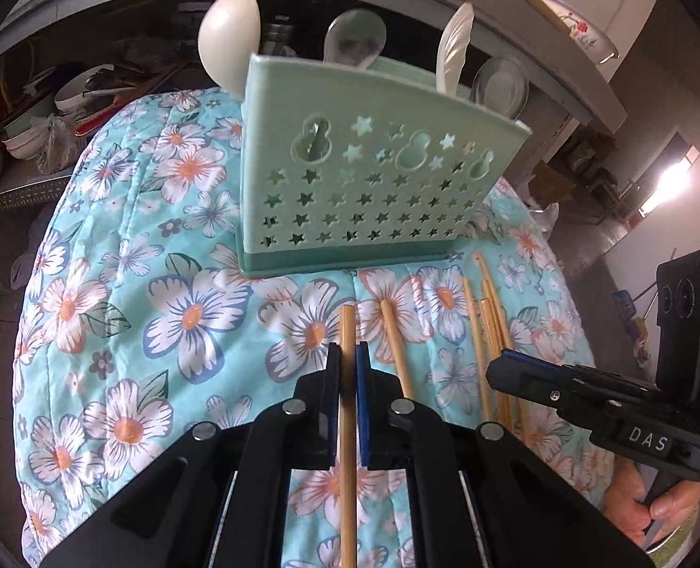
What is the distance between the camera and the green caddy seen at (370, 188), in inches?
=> 6 in
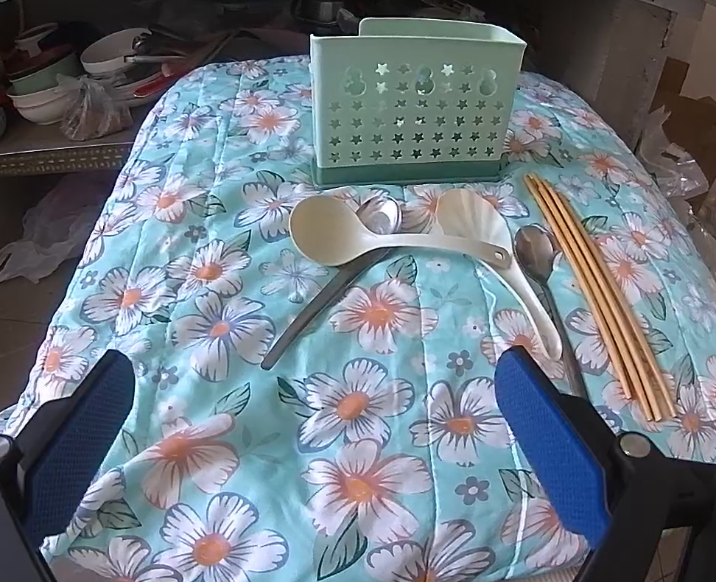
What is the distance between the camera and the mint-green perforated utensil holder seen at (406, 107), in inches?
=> 14 in
